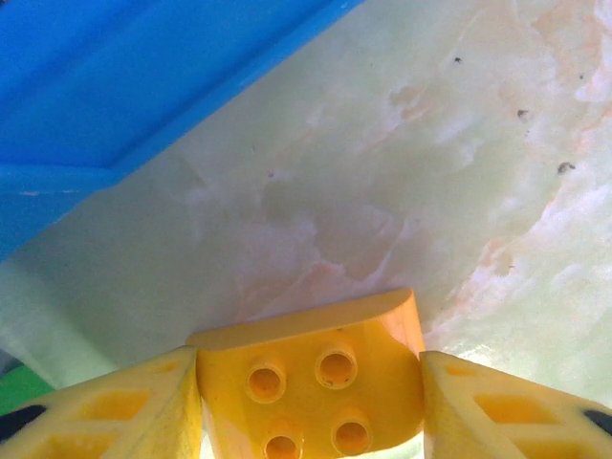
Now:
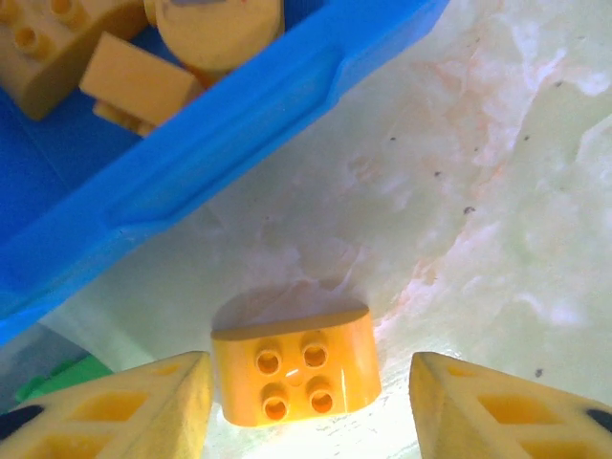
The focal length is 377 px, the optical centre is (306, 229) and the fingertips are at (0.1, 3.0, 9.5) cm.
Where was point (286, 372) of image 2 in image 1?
[297, 394]
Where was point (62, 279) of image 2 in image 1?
out of view
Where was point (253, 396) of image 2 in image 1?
[250, 429]
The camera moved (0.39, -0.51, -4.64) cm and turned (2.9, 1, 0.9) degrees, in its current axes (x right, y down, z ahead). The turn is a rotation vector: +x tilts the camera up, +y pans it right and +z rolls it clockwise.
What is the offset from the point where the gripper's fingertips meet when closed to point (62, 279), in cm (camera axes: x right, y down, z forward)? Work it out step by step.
In image 1: out of view, so can't triangulate
Estimated depth: about 9.9 cm
Right of the camera = (x - centre x) * depth / focal length = (62 - 306) * 9.9 / 377 = -6.4 cm
Down from the camera = (y - centre y) * depth / focal length = (279 - 229) * 9.9 / 377 = 1.3 cm
From the fingertips = (right, down, depth) - fingertips = (-6.4, 1.3, 9.9) - (0.1, 3.0, 9.5) = (-6.5, -1.7, 0.4) cm
Would the fingertips close on that exact spot? no
